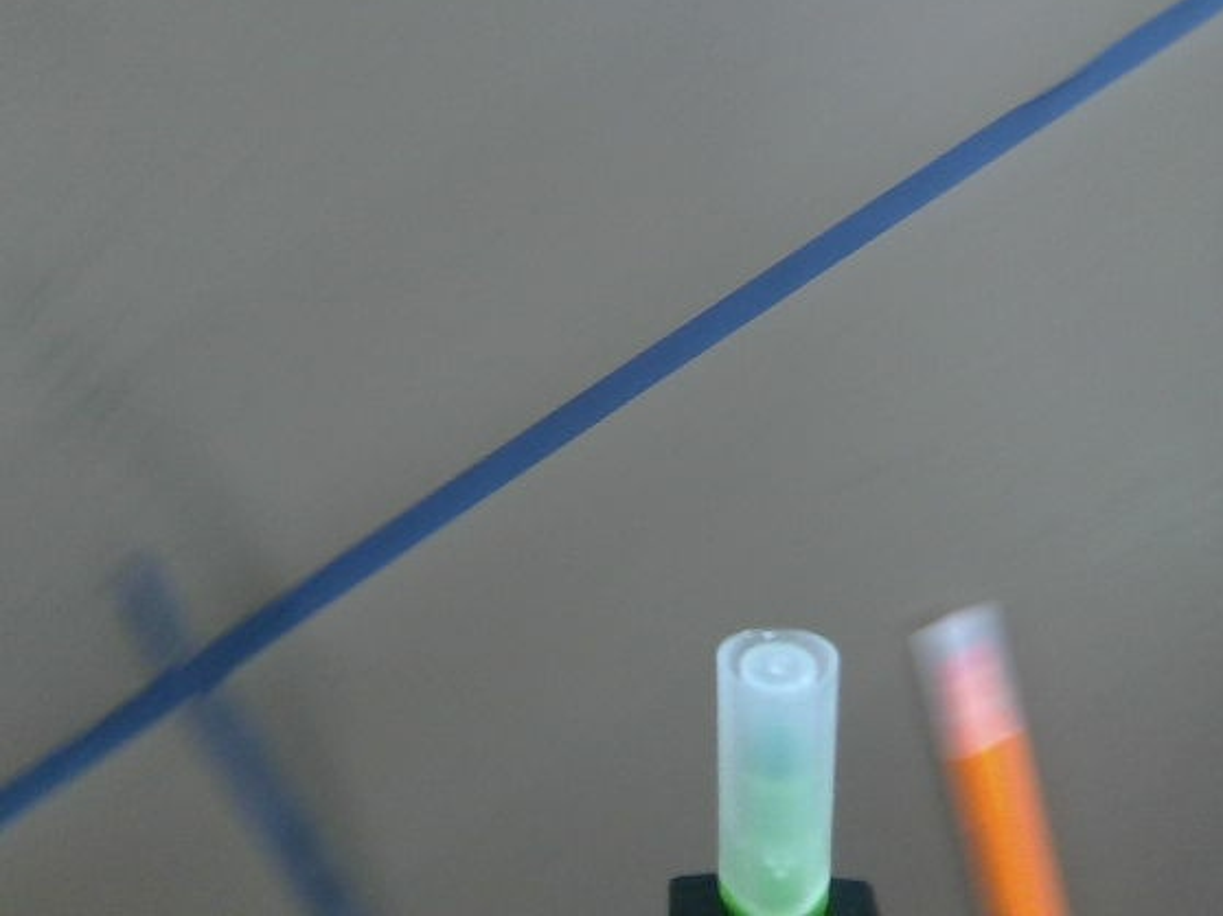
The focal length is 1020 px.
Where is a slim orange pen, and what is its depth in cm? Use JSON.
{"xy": [961, 651], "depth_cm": 30.7}
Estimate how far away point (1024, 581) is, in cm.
31.1
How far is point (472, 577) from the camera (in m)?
0.295
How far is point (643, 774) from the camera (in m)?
0.298
